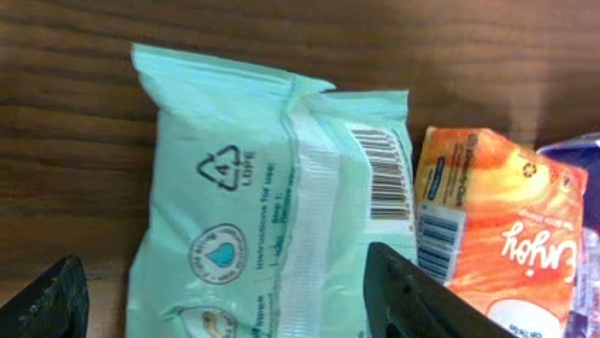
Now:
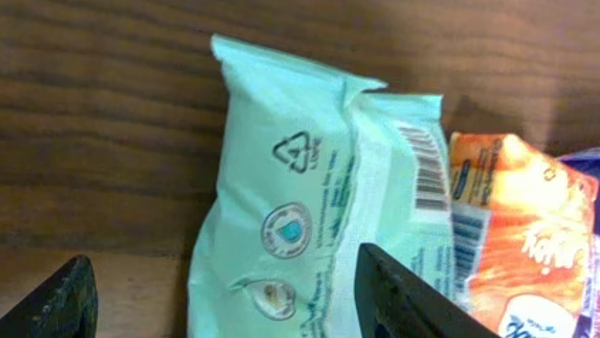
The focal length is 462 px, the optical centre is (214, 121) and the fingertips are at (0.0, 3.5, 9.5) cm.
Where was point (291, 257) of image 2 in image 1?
[225, 283]
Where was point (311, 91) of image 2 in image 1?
[245, 99]
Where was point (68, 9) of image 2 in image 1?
out of view
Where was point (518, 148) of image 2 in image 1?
[494, 143]
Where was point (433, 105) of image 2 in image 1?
[400, 101]
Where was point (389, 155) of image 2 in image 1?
[337, 163]
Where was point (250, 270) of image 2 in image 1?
[181, 298]
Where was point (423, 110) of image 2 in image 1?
[389, 106]
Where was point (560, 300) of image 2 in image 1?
[547, 303]
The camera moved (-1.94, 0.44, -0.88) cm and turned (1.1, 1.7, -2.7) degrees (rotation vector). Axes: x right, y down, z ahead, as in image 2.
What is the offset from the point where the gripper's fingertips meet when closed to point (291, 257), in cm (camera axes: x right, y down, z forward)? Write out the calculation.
In image 1: (225, 283)
Lens distortion: small
With the camera's turn undone = (225, 283) rotated by (-1.1, -1.7, 2.7) degrees = (203, 293)
Shift in x = 203 − 291 = -88 px
Pixels from centre = 203 − 214 = -11 px
Depth = (focal length × move right − pixels from centre × move ahead) ÷ shift = (462 × (-1.94) − (-11) × (-0.88)) ÷ (-88) = (-896.28 − 9.68) ÷ (-88) = -905.96 ÷ (-88) = 10.3 cm
Right of the camera = (x − centre x) × depth ÷ focal length = (291 − 214) × 10.3 ÷ 462 = 1.7 cm
Down from the camera = (y − centre y) × depth ÷ focal length = (257 − 121) × 10.3 ÷ 462 = 3.0 cm
From the fingertips = (right, down, depth) − fingertips = (1.7, 3.0, 10.3) − (0.0, 3.5, 9.5) = (1.7, -0.5, 0.8) cm
Between the fingers? maybe
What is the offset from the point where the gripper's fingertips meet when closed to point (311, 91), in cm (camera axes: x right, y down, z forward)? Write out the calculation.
In image 1: (245, 99)
Lens distortion: small
With the camera's turn undone = (245, 99) rotated by (-1.1, -1.7, 2.7) degrees = (232, 109)
Shift in x = 232 − 311 = -79 px
Pixels from centre = 232 − 214 = 18 px
Depth = (focal length × move right − pixels from centre × move ahead) ÷ shift = (462 × (-1.94) − 18 × (-0.88)) ÷ (-79) = (-896.28 − (-15.84)) ÷ (-79) = -880.44 ÷ (-79) = 11.1 cm
Right of the camera = (x − centre x) × depth ÷ focal length = (311 − 214) × 11.1 ÷ 462 = 2.3 cm
Down from the camera = (y − centre y) × depth ÷ focal length = (91 − 121) × 11.1 ÷ 462 = -0.7 cm
From the fingertips = (right, down, depth) − fingertips = (2.3, -0.7, 11.1) − (0.0, 3.5, 9.5) = (2.3, -4.2, 1.6) cm
Between the fingers? no
